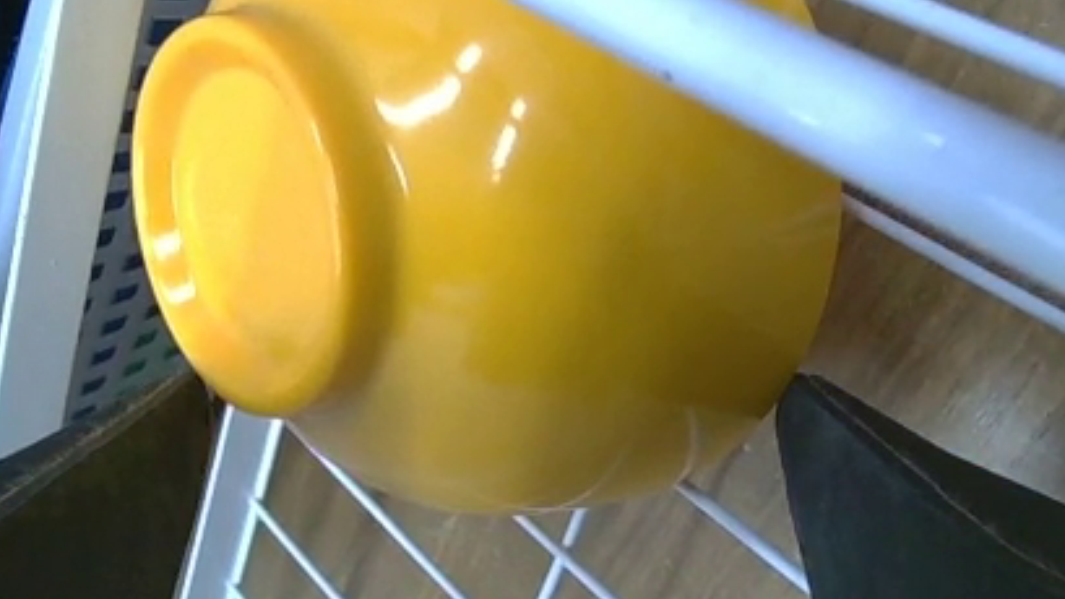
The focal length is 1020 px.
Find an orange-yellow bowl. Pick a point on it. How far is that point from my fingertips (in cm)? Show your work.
Where the fingertips would meet: pixel (491, 401), depth ≈ 14.9 cm
Orange-yellow bowl: pixel (529, 183), depth ≈ 11.7 cm
Ahead = object depth - fingertip depth = 11.7 - 14.9 = -3.2 cm
Right of the fingertips ≈ 0.6 cm
Down from the fingertips ≈ -2.9 cm
Straight-line distance = sqrt(ahead^2 + right^2 + down^2) = sqrt((-3.2)^2 + 0.6^2 + (-2.9)^2) = 4.4 cm
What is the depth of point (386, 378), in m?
0.128
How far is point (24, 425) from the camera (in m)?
0.201
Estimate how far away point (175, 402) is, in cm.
13.7
